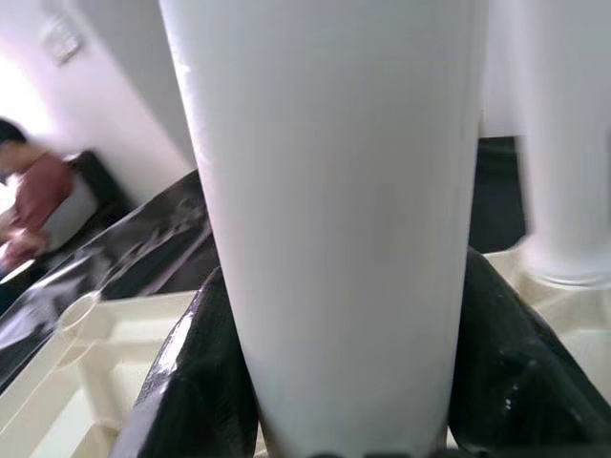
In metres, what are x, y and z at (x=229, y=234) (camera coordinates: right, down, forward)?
(-0.011, 0.002, 0.056)

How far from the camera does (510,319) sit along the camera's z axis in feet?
0.193

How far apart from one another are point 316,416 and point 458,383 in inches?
0.92

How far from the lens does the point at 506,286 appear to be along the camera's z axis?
0.066 m

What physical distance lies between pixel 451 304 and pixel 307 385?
0.024 meters

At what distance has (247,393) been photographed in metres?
0.062

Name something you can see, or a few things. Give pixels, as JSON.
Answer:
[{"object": "person", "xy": [38, 201]}]

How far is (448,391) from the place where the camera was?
0.062m

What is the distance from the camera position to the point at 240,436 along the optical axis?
0.199 ft

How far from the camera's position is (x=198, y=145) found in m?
0.057

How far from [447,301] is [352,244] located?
17 mm

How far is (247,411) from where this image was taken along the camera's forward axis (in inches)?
2.45

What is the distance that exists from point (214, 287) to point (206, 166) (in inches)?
0.98

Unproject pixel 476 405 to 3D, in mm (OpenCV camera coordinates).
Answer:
(26, 28, 58)

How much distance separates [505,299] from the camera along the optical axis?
0.063 meters
